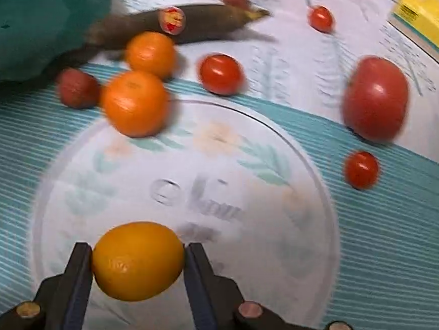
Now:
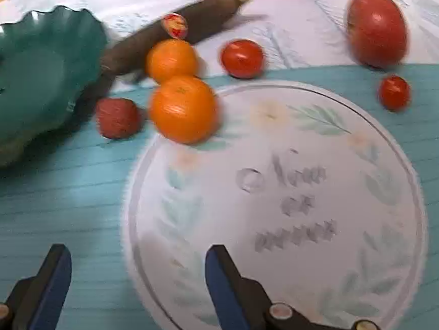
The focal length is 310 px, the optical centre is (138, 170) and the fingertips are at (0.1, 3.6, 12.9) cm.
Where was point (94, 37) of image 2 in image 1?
[99, 6]
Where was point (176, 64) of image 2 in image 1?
[150, 58]
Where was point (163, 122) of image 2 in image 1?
[110, 108]
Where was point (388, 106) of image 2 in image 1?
[349, 179]
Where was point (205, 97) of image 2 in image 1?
[157, 99]
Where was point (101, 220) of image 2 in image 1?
[25, 173]
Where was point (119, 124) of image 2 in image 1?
[73, 96]
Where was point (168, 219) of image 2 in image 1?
[78, 195]
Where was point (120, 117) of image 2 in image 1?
[76, 90]
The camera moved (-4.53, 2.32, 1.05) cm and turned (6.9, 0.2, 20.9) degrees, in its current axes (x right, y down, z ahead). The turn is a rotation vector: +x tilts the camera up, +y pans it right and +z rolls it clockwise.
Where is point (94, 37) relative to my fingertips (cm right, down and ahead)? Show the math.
Same point in image 1: (99, 6)
Lens distortion: too large to triangulate
Depth by eye ≈ 27.5 cm
Right of the camera ≈ -4.2 cm
Down from the camera ≈ -12.7 cm
Offset = (right, down, depth) − fingertips = (-4.2, -12.7, 27.5) − (0.1, 3.6, 12.9) = (-4.3, -16.3, 14.6) cm
If I closed now, would that point be between the fingertips? no
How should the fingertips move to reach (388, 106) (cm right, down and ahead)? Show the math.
Same point in image 1: (349, 179)
Lens distortion: too large to triangulate
Depth by eye ≈ 17.5 cm
Right of the camera ≈ 19.1 cm
Down from the camera ≈ -4.9 cm
Offset = (right, down, depth) − fingertips = (19.1, -4.9, 17.5) − (0.1, 3.6, 12.9) = (19.0, -8.5, 4.6) cm
If I closed now, would that point be between the fingertips? no
